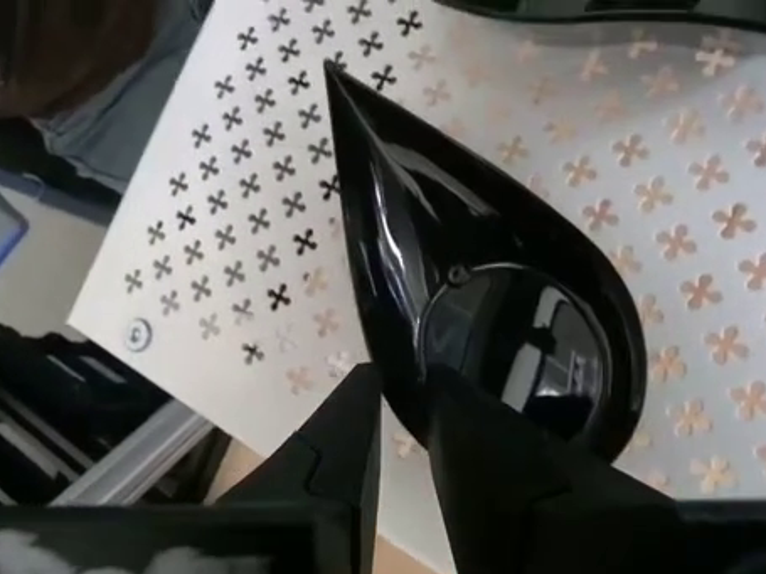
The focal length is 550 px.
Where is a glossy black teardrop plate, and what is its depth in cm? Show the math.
Position in the image: (492, 295)
Edge pixels: (352, 276), (595, 246)
Size in pixels = sqrt((595 - 352)^2 + (276 - 246)^2) = 245 px
Actual size ≈ 5.0 cm
Depth = focal length * actual size / size in pixels = 550 * 5.0 / 245 = 11.2 cm
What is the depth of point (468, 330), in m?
0.11
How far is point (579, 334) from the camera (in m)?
0.11
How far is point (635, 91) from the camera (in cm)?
12.1
